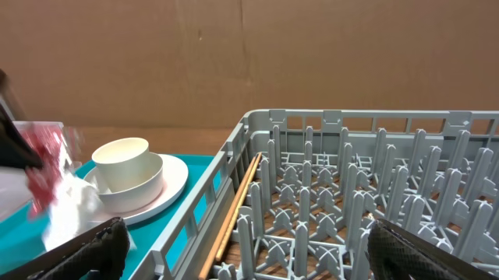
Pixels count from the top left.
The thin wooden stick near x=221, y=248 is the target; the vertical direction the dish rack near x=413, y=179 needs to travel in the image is down.
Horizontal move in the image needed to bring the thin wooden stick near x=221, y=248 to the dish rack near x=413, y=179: right.
